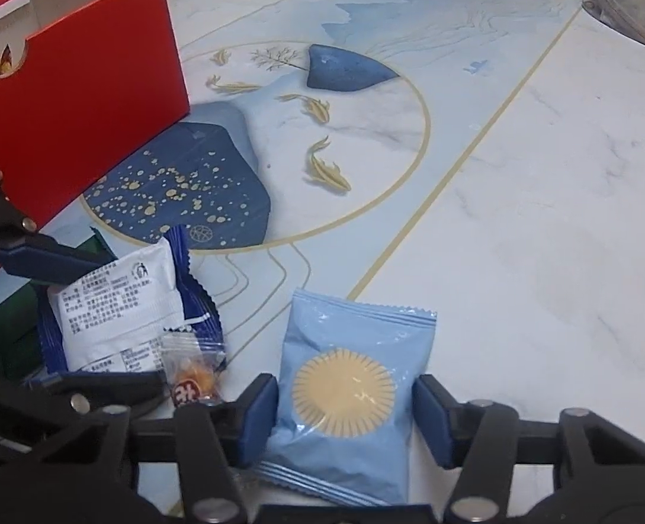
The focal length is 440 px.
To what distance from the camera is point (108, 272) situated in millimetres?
171

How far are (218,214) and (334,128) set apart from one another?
9.6 cm

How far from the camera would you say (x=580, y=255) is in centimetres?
20.0

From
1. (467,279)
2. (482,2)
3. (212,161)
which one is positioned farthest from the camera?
(482,2)

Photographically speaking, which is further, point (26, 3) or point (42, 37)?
point (26, 3)

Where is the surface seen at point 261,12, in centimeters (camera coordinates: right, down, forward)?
(-6.9, -26.9, 41.8)

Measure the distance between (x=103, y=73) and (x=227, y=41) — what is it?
185 mm

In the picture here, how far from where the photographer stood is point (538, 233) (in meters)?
0.211

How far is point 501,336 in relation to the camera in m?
0.176

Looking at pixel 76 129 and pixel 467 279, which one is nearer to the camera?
pixel 467 279

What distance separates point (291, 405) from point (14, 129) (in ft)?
0.668

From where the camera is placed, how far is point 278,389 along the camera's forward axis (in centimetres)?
13.9

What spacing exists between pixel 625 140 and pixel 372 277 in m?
0.238

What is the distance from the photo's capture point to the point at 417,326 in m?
0.162

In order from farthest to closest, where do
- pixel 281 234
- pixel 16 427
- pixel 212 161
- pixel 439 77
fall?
pixel 439 77 > pixel 212 161 > pixel 281 234 > pixel 16 427

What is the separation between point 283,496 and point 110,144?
0.228m

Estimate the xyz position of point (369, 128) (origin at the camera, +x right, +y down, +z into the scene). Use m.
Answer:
(0.029, -0.085, 0.270)

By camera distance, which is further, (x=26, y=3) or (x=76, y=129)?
(x=26, y=3)

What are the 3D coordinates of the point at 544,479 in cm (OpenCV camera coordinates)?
(8.1, 8.0, 13.4)

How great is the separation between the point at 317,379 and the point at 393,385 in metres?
0.025

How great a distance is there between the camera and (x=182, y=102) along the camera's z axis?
0.281 metres

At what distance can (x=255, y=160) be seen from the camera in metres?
0.254

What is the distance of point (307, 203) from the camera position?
0.754 ft
